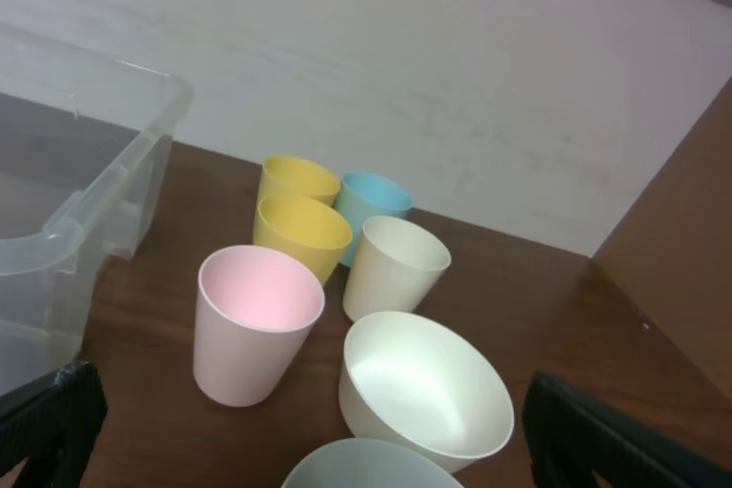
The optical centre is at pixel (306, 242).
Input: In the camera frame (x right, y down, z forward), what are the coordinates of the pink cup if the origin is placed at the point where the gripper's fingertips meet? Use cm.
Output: -3.1, 0.5, 20.9
